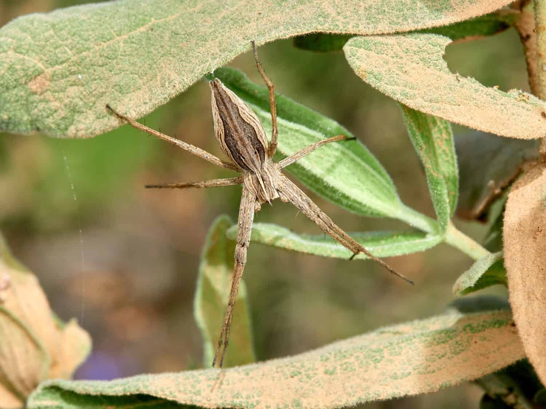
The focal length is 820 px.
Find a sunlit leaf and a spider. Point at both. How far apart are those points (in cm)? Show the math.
Sunlit leaf: at (330, 160), depth ~ 7.5 cm
Spider: at (253, 177), depth ~ 9.3 cm
Offset across the image ~ 0.7 cm
Depth offset = 9.3 - 7.5 = 1.8 cm
Total distance = sqrt(offset across the image**2 + depth offset**2) = sqrt(0.7**2 + 1.8**2) = 1.9 cm
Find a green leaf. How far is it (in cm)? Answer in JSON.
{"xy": [447, 31], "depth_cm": 7.5}
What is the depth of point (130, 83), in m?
0.07
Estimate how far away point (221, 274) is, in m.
0.09
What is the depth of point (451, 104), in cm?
6.4
